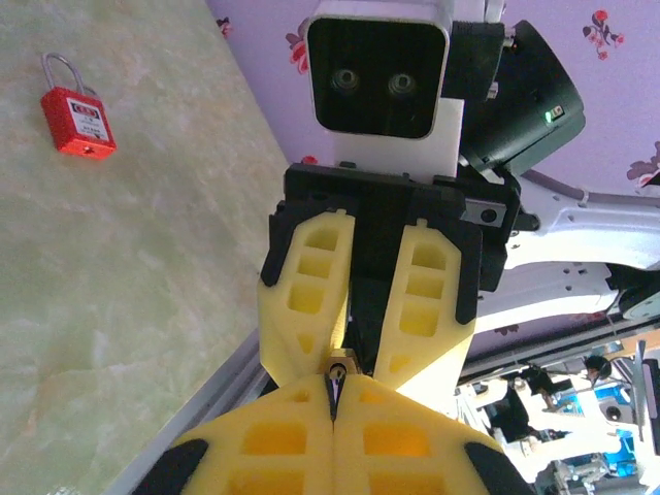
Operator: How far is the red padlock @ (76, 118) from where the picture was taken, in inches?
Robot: ~11.8 in.
